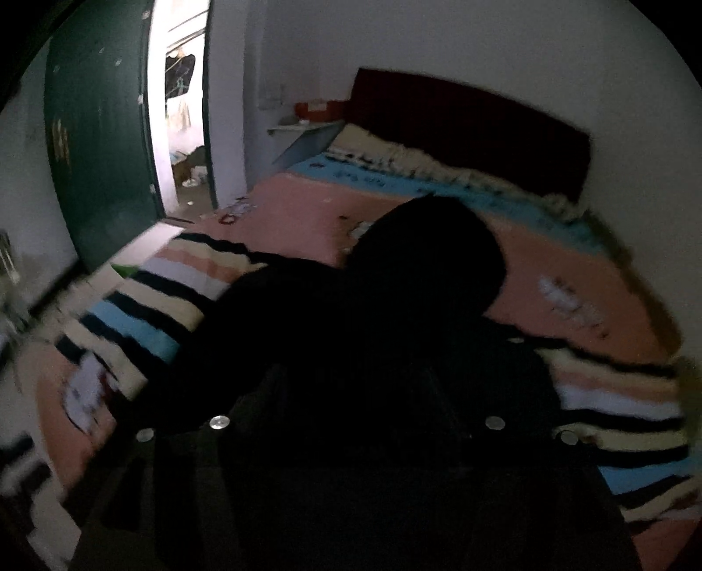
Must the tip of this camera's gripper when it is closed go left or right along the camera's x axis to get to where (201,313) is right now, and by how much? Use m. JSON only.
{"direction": "left", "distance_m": 0.268}

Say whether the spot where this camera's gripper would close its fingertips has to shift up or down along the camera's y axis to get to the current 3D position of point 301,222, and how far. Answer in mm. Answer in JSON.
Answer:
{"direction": "up", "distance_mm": 247}

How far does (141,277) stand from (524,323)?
0.88 meters

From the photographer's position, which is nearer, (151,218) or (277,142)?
(277,142)

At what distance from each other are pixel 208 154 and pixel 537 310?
164.6cm

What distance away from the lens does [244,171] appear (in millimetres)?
1224

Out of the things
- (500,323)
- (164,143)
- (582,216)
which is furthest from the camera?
(164,143)

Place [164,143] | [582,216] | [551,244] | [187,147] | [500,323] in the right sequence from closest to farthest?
[500,323], [551,244], [582,216], [164,143], [187,147]

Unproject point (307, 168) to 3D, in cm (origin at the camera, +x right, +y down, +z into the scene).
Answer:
(-22.0, -59.7, 112.5)

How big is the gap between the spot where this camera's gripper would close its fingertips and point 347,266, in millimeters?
394

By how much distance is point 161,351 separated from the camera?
1.135ft

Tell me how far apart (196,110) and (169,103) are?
38.6 cm

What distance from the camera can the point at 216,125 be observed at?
3.493 feet

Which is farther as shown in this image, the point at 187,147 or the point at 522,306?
the point at 187,147

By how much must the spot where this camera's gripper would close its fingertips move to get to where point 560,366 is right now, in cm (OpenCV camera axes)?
(40.4, 9.7, 28.6)

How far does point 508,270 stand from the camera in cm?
65.8

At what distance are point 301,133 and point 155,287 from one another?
1.14 meters

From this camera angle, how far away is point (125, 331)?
37.0 centimetres

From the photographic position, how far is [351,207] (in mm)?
823

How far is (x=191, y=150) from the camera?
2.19 metres

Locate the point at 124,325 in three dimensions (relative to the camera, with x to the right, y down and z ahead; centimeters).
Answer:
(-44.9, 5.0, 38.3)

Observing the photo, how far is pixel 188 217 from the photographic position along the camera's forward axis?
5.785ft

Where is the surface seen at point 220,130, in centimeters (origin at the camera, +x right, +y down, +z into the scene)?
(-70.9, -88.1, 108.3)

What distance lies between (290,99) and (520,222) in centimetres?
137.9

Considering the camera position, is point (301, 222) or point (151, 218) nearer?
point (301, 222)

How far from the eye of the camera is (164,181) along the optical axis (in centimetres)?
163.0

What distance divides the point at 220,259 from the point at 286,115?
4.021 ft
